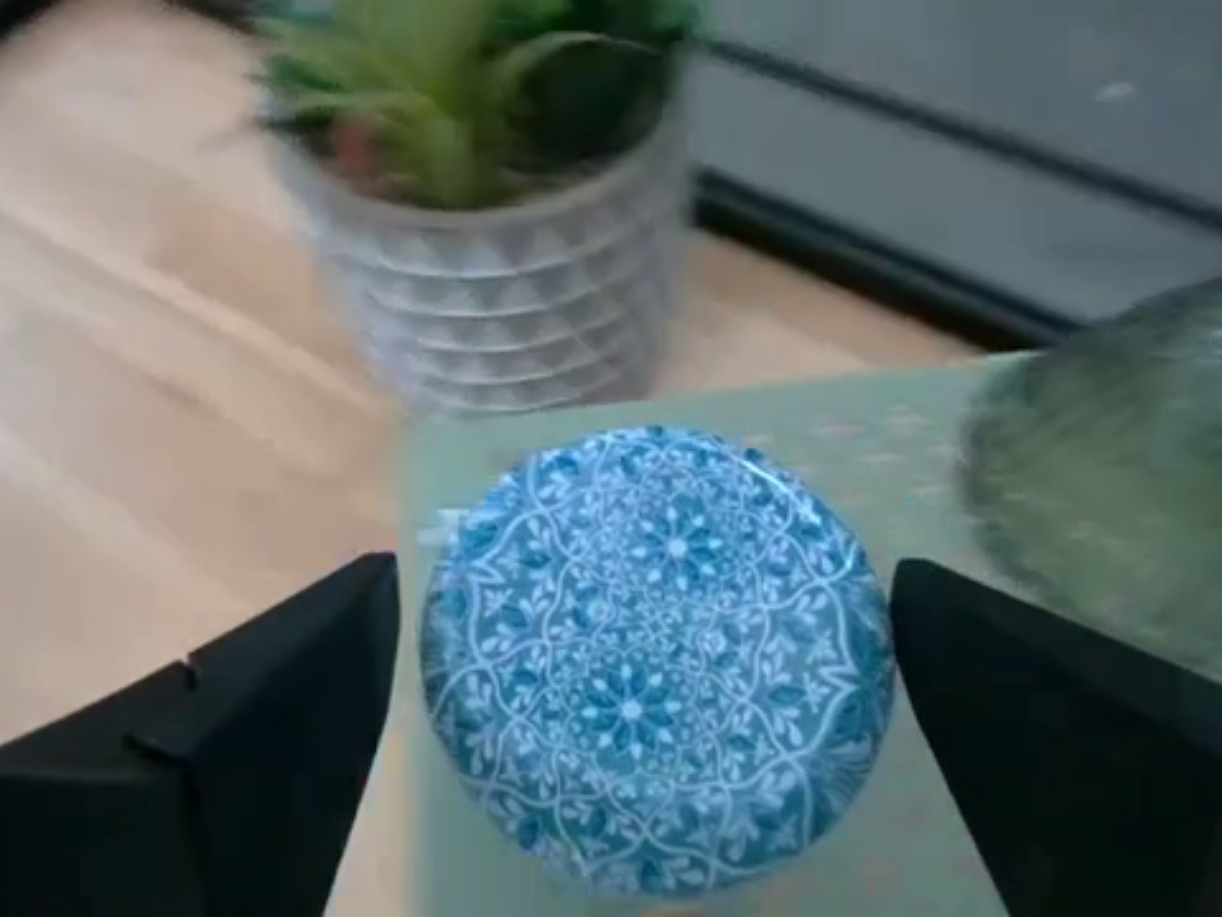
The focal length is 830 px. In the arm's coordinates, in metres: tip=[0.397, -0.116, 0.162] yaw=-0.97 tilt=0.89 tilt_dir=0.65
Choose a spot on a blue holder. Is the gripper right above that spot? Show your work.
Blue holder: at (655, 648)
Spot straight below the gripper: (657, 598)
Offset right in the image ≈ -0.002 m
Offset up in the image ≈ -0.011 m
Image right, in the arm's axes = (cos(yaw), sin(yaw)) = (cos(-0.97), sin(-0.97)) = (0.565, -0.825)
Image up, in the arm's axes = (-sin(yaw), cos(yaw)) = (0.825, 0.565)
Move = offset right × image right + offset up × image up = -0.002 × (0.565, -0.825) + (-0.011) × (0.825, 0.565) = (-0.010, -0.005) m
New position = tip + move = (0.397, -0.116) + (-0.010, -0.005) = (0.387, -0.121) m
Length of the move = √((-0.010)² + (-0.005)²) = 0.011 m
Lined up (within 0.02 m)? 0.011 < 0.02, so yes
